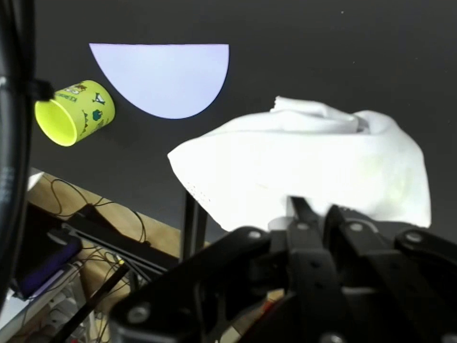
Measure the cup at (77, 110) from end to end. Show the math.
Actual size ~ 12.7 cm
Endpoints: (42, 130), (109, 94)
Size in the image = sqrt((109 - 42)**2 + (130 - 94)**2) = 76 px
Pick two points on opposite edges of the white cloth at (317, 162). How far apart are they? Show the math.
Actual size ~ 12.8 cm
Endpoints: (171, 165), (423, 161)
Size in the image = sqrt((423 - 171)**2 + (165 - 161)**2) = 252 px
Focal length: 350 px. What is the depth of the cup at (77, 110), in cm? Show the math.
Depth = focal length * actual size / size in the image = 350 * 12.7 / 76 = 58.5 cm
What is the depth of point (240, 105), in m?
0.535
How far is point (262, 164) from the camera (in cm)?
16.3
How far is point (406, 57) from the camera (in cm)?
41.1
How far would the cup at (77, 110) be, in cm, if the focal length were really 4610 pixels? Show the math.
Depth = focal length * actual size / size in the image = 4610 * 12.7 / 76 = 770.4 cm
